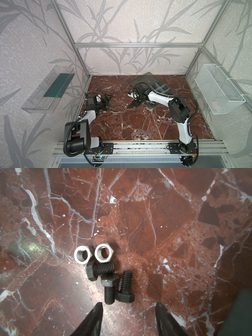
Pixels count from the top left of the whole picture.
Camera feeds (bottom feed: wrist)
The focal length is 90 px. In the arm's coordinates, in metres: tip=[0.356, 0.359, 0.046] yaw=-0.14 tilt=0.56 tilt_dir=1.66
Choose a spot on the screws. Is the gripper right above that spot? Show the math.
Screws: at (109, 293)
Where the gripper would land: (128, 301)
Gap right in the picture: about -0.024 m
Gap up in the picture: about 0.007 m
Picture right, in the arm's axes = (cos(yaw), sin(yaw)) = (cos(-0.14), sin(-0.14)) = (0.990, -0.140)
Picture up, in the arm's axes = (-sin(yaw), cos(yaw)) = (0.140, 0.990)
Move = gap right * picture right + gap up * picture up = -0.024 * (0.990, -0.140) + 0.007 * (0.140, 0.990) = (-0.023, 0.010) m
New position = tip + move = (0.356, 0.359) + (-0.023, 0.010) = (0.333, 0.369) m
Distance to move = sqrt((-0.023)^2 + 0.010^2) = 0.025 m
Lined up (within 0.02 m)? 0.025 >= 0.02, so no
